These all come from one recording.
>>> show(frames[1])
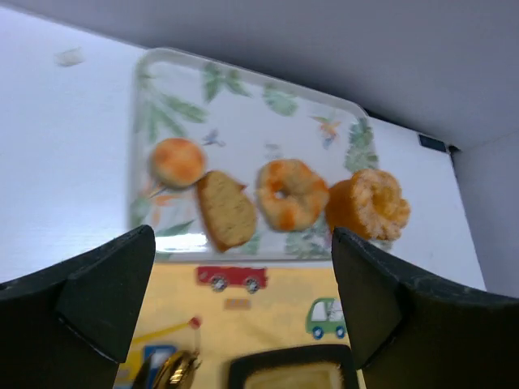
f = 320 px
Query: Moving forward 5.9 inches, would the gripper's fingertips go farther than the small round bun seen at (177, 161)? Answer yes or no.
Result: No.
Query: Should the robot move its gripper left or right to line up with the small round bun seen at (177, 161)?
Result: Left.
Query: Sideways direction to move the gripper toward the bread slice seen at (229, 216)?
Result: Left.
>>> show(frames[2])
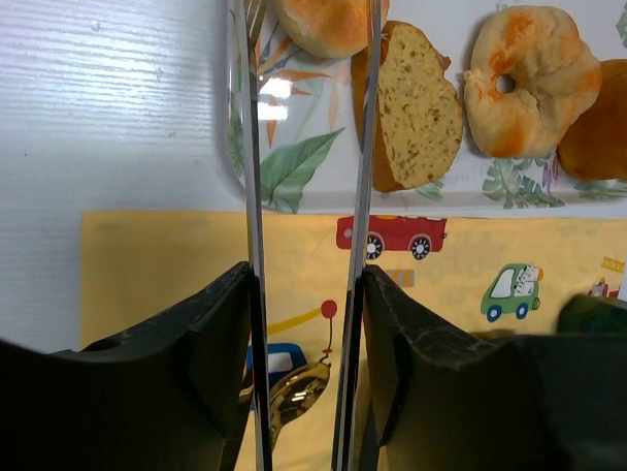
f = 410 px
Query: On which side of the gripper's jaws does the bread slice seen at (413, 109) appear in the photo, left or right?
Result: Right.
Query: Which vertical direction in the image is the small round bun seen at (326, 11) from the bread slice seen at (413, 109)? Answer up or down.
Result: Up.
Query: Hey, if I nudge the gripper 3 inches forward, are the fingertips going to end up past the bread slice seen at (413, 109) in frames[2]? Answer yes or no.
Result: No.
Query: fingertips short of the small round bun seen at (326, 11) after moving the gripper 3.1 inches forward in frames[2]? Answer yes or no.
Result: Yes.
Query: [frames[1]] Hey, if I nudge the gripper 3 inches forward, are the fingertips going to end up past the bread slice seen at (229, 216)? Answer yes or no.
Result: No.
